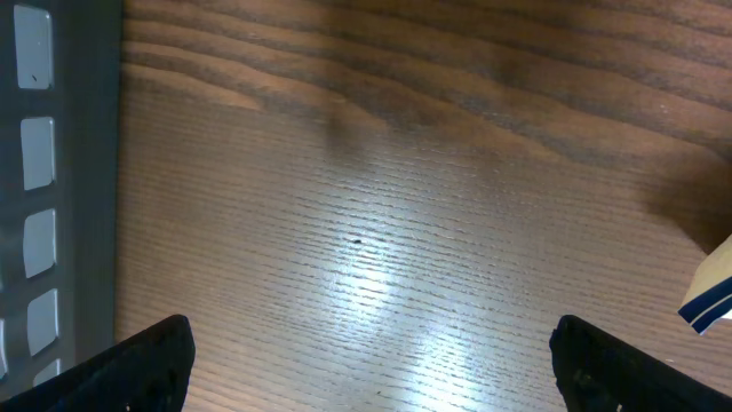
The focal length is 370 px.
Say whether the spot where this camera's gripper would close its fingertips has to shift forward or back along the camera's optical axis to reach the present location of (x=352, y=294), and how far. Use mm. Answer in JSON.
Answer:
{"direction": "forward", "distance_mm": 92}

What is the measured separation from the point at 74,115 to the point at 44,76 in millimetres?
20

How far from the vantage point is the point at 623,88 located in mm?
148

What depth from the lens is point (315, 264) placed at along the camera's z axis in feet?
0.613

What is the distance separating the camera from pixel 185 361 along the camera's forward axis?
9.6 centimetres

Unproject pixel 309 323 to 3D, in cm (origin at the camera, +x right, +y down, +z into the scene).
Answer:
(-3.1, 6.1, 19.5)

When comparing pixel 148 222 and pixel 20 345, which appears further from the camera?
pixel 148 222

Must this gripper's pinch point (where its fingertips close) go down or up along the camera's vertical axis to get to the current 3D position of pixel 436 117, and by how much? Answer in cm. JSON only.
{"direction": "up", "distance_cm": 7.3}

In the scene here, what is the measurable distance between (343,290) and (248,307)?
54 mm

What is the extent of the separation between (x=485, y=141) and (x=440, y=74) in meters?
0.034

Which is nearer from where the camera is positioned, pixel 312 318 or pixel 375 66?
pixel 375 66

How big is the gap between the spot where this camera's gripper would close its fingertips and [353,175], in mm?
92

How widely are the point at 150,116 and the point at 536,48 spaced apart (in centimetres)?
18.0

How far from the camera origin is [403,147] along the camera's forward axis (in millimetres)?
167

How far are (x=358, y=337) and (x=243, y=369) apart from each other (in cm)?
7.2

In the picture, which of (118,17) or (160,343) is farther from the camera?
(118,17)

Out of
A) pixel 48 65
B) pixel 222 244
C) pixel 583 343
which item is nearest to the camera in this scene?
pixel 583 343

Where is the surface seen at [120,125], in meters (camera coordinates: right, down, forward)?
(-0.124, -0.041, 0.185)

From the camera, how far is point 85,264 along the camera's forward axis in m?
0.186

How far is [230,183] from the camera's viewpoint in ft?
0.603

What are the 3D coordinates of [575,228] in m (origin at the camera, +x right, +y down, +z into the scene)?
(0.092, 0.009, 0.164)

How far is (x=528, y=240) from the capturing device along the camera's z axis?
16.8 cm

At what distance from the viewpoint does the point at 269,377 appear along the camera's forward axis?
0.207 metres

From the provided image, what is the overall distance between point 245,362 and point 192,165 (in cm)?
11.2

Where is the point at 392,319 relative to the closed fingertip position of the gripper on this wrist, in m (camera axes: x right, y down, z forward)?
(0.013, 0.023, 0.092)

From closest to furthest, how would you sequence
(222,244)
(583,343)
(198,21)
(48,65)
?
(583,343)
(48,65)
(198,21)
(222,244)

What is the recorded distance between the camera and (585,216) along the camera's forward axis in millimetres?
162
